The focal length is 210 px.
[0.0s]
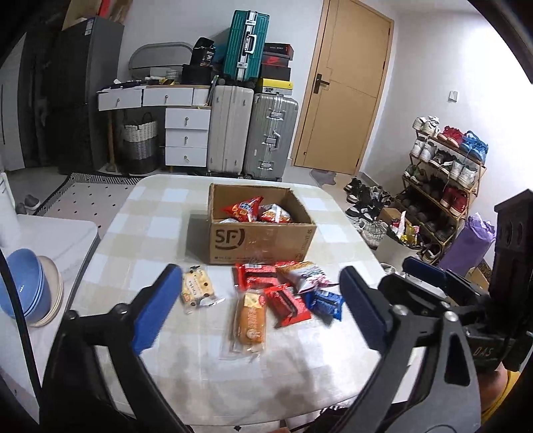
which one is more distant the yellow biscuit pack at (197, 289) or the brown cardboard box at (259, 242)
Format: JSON {"value": "brown cardboard box"}
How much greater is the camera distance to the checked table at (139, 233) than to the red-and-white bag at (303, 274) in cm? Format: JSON {"value_cm": 7.2}
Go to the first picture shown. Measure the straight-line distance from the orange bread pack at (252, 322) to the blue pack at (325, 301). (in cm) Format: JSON {"value_cm": 16.2}
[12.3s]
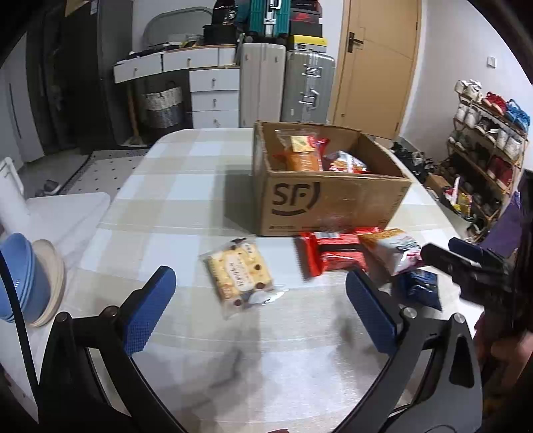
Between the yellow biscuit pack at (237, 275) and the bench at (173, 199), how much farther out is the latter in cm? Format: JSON {"value_cm": 12.4}
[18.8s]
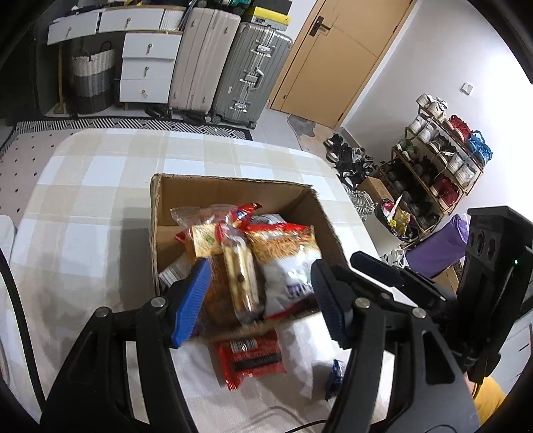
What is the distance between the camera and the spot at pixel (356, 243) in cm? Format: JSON {"value_cm": 44.8}
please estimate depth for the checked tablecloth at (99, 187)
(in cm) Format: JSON {"value_cm": 29.0}
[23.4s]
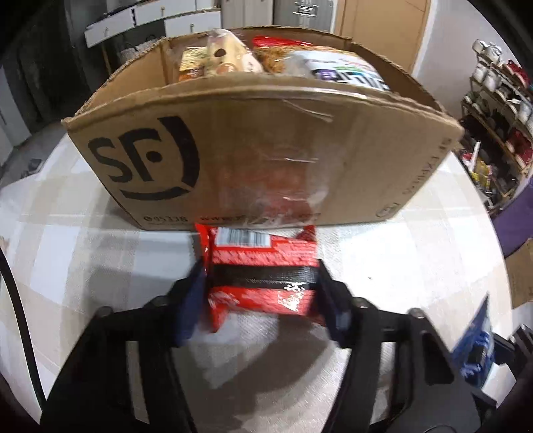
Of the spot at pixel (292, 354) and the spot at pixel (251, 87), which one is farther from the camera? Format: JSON {"value": "spot at pixel (292, 354)"}
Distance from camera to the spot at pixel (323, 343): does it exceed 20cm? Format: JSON {"value": false}
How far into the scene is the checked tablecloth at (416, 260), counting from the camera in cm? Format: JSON {"value_cm": 11.2}
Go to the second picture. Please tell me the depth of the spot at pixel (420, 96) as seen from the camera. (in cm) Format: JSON {"value_cm": 178.4}
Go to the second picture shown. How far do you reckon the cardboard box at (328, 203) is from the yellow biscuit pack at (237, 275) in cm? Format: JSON {"value_cm": 14.2}
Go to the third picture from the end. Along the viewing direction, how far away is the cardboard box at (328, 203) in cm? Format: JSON {"value_cm": 24.9}
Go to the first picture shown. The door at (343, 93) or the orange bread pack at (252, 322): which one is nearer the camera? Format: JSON {"value": "orange bread pack"}
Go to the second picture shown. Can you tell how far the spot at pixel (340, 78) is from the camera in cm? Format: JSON {"value_cm": 188.5}
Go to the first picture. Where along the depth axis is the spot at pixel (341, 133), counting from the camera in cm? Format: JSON {"value_cm": 257.6}
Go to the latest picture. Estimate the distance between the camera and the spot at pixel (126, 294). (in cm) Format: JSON {"value_cm": 11.3}
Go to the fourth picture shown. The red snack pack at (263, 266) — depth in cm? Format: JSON {"value_cm": 9.6}
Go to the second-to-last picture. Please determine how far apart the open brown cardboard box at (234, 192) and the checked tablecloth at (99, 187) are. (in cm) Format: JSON {"value_cm": 26.5}
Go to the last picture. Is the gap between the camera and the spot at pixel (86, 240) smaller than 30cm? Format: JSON {"value": true}
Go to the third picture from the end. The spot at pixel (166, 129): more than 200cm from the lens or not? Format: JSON {"value": false}
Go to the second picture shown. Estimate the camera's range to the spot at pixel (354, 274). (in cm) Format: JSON {"value_cm": 9.4}
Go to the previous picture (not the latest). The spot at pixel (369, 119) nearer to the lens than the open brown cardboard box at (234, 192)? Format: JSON {"value": false}
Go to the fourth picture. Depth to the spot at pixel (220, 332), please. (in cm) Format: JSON {"value_cm": 10.0}
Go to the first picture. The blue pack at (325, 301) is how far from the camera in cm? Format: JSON {"value_cm": 38.5}
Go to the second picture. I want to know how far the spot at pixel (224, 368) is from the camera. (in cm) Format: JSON {"value_cm": 15.9}
